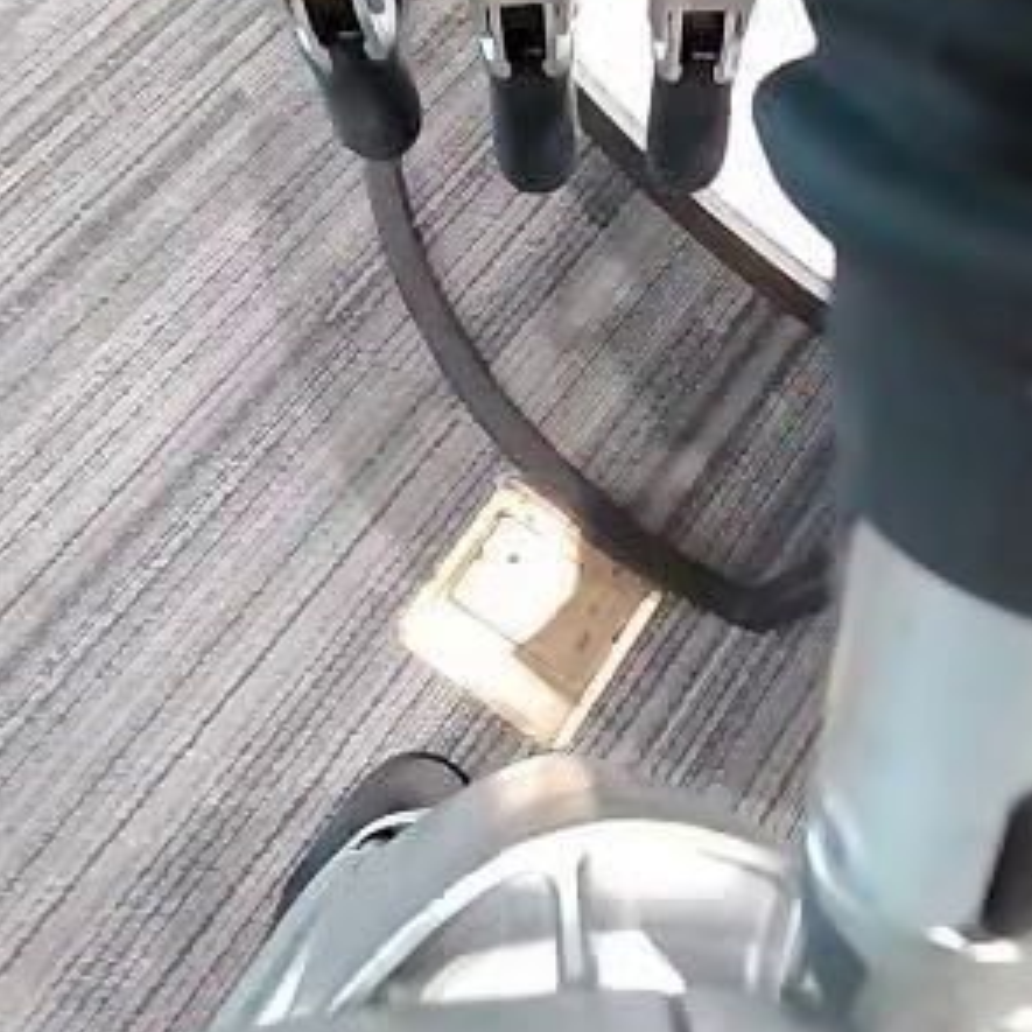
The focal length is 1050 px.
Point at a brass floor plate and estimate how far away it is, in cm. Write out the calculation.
Location: (526, 596)
Endpoints: (449, 553), (606, 677)
Apparent size = sqrt((606 - 449)^2 + (677 - 553)^2) = 200 px
True size: about 11.3 cm
Depth = focal length * true size / apparent size = 1050 * 11.3 / 200 = 59.3 cm
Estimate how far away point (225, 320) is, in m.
0.62
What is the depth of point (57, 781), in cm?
53.7
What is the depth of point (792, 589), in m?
0.63
